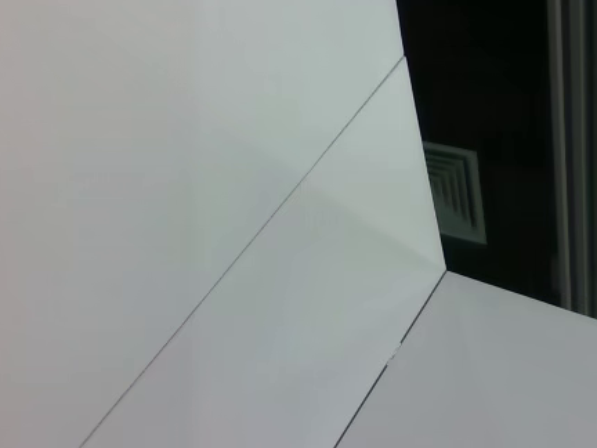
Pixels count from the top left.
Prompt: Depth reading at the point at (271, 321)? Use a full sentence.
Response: In this image, the depth of the point at (271, 321) is roughly 0.934 m.

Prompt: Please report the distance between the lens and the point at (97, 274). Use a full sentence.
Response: From the look of it, the point at (97, 274) is 0.708 m from the camera.

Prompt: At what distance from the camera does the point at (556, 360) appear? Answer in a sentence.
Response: The camera's distance to the point at (556, 360) comes out to 1.143 m.

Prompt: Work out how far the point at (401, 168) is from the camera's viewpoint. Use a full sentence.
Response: The point at (401, 168) appears at a camera distance of 1.119 m.

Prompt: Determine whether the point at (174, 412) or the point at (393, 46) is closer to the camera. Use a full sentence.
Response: The point at (174, 412) and the point at (393, 46) differ in depth, and the closer of them is the point at (174, 412).

